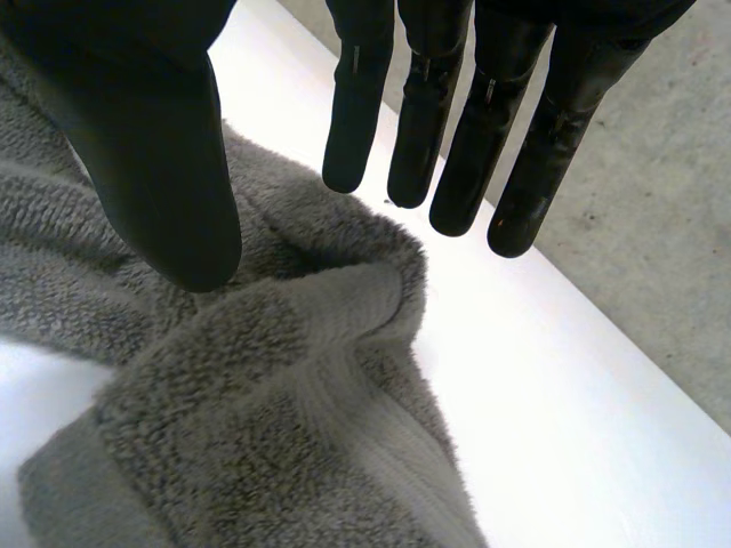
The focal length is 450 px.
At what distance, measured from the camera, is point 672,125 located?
52.0cm

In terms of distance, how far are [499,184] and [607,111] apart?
0.517 feet

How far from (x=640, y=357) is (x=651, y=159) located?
0.787 ft

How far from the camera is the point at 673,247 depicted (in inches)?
21.10

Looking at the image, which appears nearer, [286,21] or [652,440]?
[652,440]

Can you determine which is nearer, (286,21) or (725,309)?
(725,309)

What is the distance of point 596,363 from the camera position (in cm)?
47.8

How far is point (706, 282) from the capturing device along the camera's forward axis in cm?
52.3

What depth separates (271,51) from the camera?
2.131 ft

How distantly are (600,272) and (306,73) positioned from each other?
0.492 m

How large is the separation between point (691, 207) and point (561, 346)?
24.5cm

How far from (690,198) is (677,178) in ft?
0.087

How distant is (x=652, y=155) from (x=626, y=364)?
25.1 cm

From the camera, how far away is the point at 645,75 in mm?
526

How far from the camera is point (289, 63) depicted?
0.652 meters

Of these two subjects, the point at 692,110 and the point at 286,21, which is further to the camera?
the point at 286,21

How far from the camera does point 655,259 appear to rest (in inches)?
21.58

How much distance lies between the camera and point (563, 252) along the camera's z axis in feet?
1.986

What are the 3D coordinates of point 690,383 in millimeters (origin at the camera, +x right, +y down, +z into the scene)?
(403, 138, 545)

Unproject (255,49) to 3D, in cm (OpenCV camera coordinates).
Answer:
(-14.9, -31.0, 62.9)

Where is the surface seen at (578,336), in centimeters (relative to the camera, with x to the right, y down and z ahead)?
(23.9, 7.3, 49.2)
